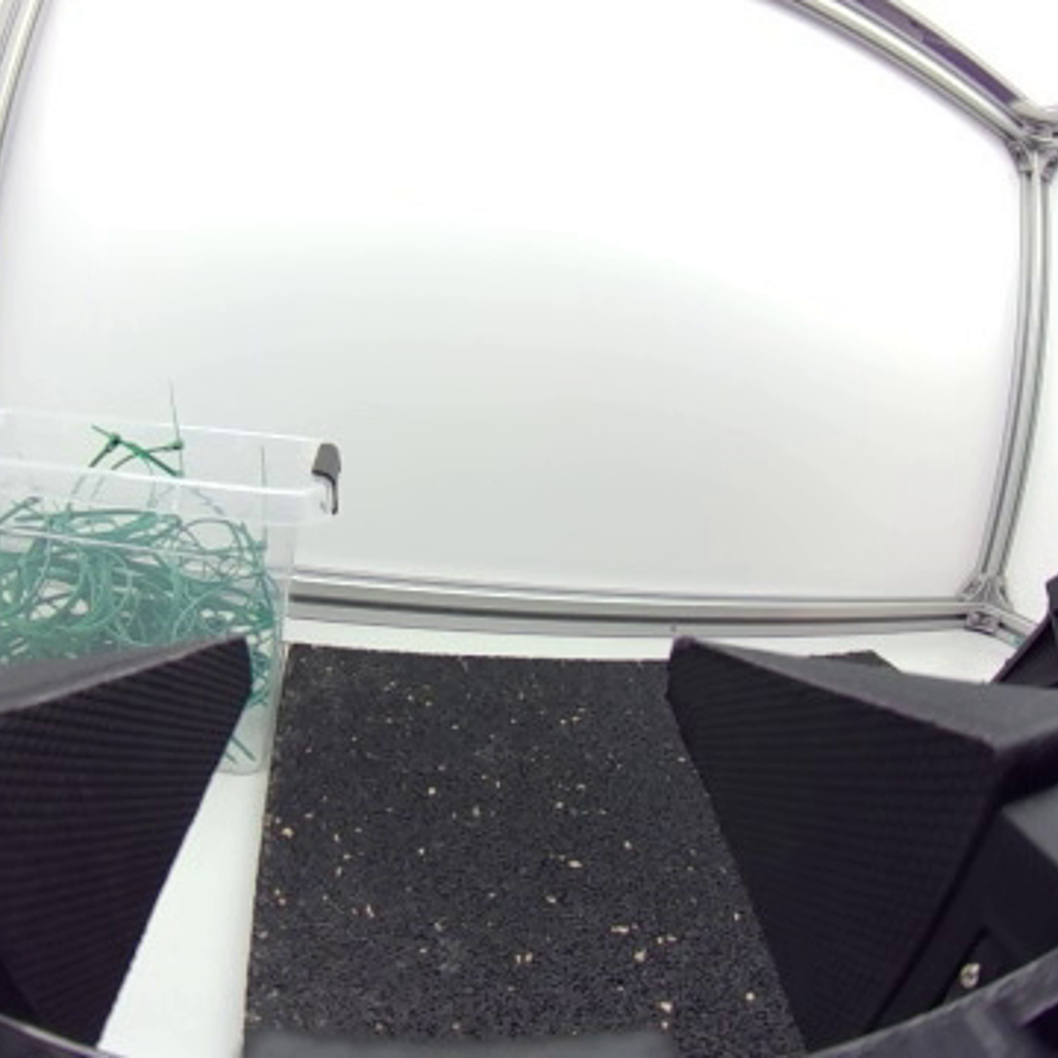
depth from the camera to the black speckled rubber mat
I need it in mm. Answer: 299
